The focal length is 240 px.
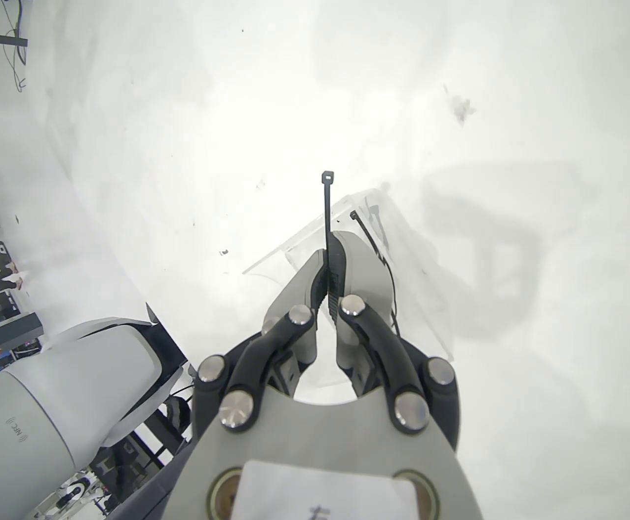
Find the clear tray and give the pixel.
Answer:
(423, 316)

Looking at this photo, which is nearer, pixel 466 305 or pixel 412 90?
pixel 412 90

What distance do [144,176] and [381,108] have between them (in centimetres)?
24.3

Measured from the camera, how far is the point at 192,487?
45 mm

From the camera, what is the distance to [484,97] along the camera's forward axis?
9.5 centimetres

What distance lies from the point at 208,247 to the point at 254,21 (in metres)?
0.177

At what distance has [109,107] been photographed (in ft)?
0.746

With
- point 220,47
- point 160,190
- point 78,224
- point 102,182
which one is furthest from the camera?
point 78,224

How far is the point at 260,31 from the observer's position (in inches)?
5.15

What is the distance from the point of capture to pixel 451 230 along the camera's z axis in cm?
12.2

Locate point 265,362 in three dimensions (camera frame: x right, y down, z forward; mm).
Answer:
(-15, 31, 74)

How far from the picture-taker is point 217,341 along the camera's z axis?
0.904 ft

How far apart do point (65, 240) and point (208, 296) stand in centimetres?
304.5

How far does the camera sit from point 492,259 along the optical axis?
11.8cm

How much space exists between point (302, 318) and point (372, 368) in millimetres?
29

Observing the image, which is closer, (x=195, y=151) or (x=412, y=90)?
(x=412, y=90)

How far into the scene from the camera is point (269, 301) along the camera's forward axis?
0.688ft

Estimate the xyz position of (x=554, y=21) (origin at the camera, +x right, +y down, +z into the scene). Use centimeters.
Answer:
(9.5, -9.4, 7.3)
